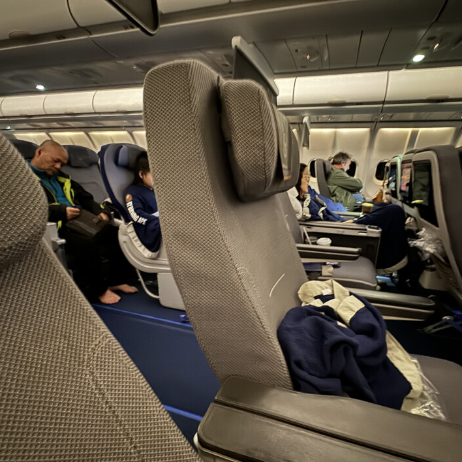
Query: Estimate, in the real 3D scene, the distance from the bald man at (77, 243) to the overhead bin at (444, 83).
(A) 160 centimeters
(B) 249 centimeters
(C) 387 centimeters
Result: (C)
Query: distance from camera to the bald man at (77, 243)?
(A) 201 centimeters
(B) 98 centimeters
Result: (A)
